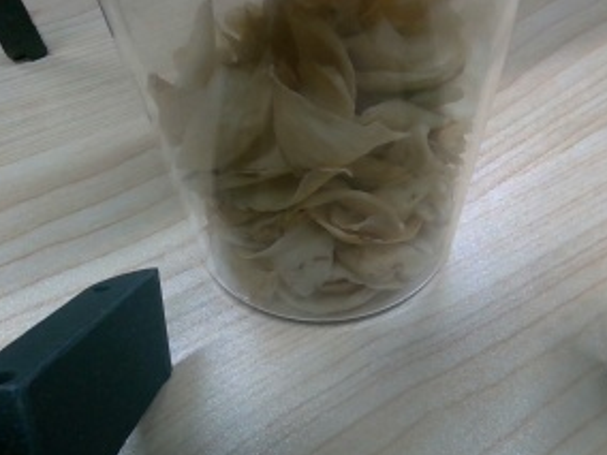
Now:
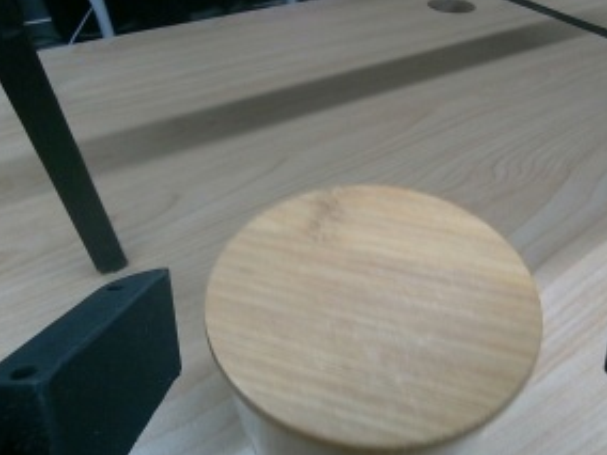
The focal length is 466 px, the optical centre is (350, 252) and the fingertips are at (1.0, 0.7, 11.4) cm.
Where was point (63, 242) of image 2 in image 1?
out of view
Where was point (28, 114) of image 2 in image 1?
out of view
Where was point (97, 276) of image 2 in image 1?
[9, 65]
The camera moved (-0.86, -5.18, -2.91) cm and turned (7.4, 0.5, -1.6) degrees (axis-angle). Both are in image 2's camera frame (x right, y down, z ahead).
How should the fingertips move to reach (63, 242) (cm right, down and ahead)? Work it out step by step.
In image 1: out of view, so can't triangulate
Depth by eye ≈ 19.1 cm
Right of the camera = (x − centre x) × depth ÷ focal length = (63 − 350) × 19.1 ÷ 466 = -11.8 cm
Down from the camera = (y − centre y) × depth ÷ focal length = (242 − 252) × 19.1 ÷ 466 = -0.4 cm
From the fingertips = (right, down, depth) − fingertips = (-11.8, -0.4, 19.1) − (1.0, 0.7, 11.4) = (-12.8, -1.1, 7.7) cm
If I closed now, would that point be between the fingertips? no
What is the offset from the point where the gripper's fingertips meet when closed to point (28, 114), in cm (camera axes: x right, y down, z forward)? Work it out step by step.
In image 1: out of view, so can't triangulate
Depth by eye ≈ 13.2 cm
Right of the camera = (x − centre x) × depth ÷ focal length = (28 − 350) × 13.2 ÷ 466 = -9.1 cm
Down from the camera = (y − centre y) × depth ÷ focal length = (114 − 252) × 13.2 ÷ 466 = -3.9 cm
From the fingertips = (right, down, depth) − fingertips = (-9.1, -3.9, 13.2) − (1.0, 0.7, 11.4) = (-10.1, -4.6, 1.8) cm
If I closed now, would that point be between the fingertips? no
